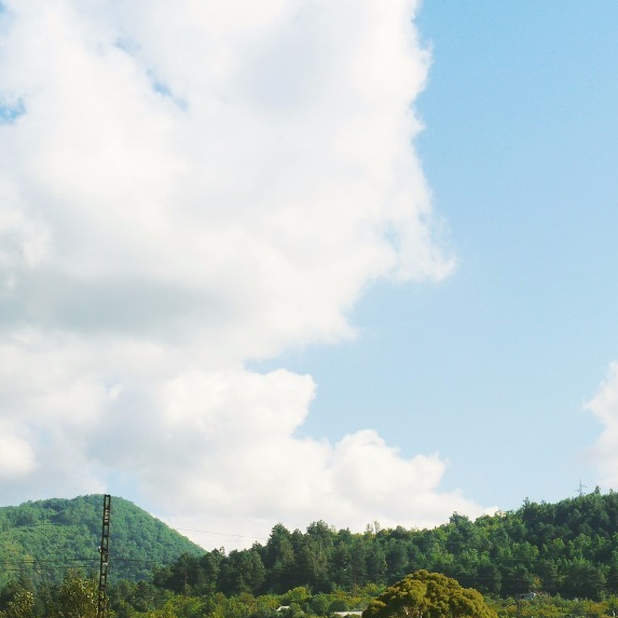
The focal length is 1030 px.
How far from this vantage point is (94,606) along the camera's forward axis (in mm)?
77257

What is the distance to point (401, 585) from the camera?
71.5 meters

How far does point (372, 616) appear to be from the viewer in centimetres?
7096

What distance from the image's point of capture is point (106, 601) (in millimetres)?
54535

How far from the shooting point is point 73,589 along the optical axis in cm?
7671
